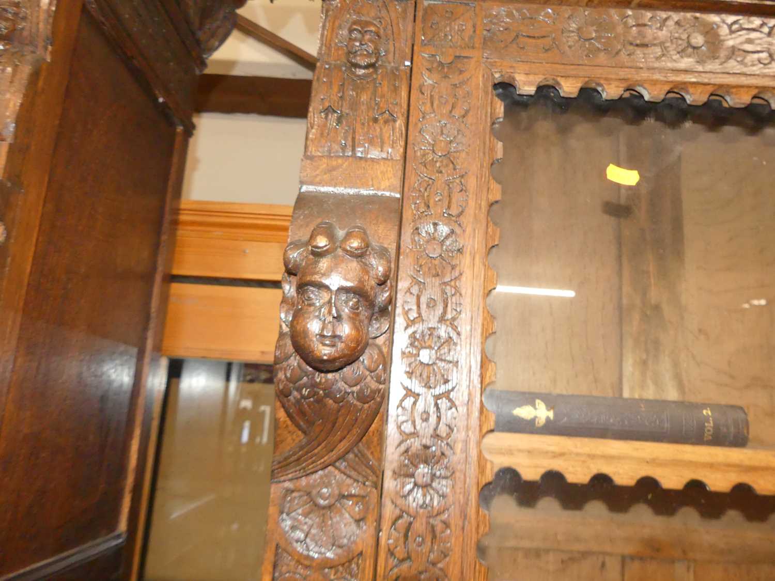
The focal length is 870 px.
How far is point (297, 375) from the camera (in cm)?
70.1
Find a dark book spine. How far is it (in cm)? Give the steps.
Pixel: (617, 417)
Edges: (484, 403), (747, 428)
Apparent size = sqrt((747 - 484)^2 + (428 - 403)^2) = 264 px
Actual size ≈ 22.0 cm
Depth = focal length * actual size / apparent size = 870 * 22.0 / 264 = 72.5 cm
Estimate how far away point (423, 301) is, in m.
0.73
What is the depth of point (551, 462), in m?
0.72
